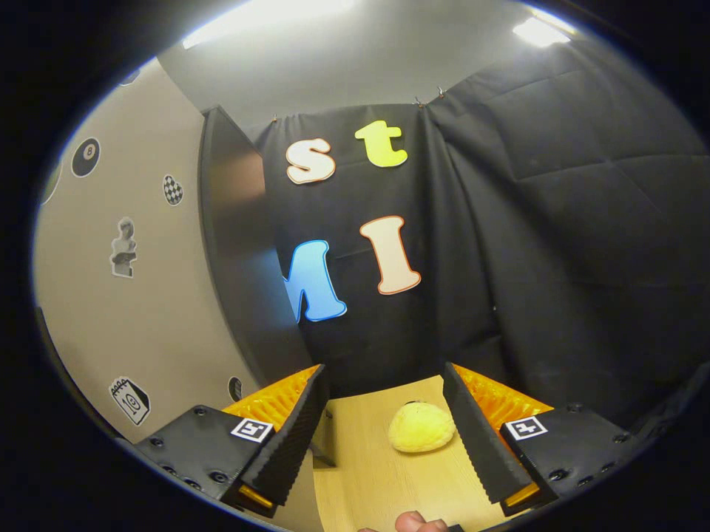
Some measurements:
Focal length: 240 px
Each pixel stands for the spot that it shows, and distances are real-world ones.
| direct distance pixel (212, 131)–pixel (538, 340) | 100.7 cm |
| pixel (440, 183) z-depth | 82.4 cm |
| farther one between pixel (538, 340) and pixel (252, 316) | Pixel (538, 340) |
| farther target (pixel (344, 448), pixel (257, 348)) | Pixel (344, 448) |
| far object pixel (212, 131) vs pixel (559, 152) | Pixel (559, 152) |
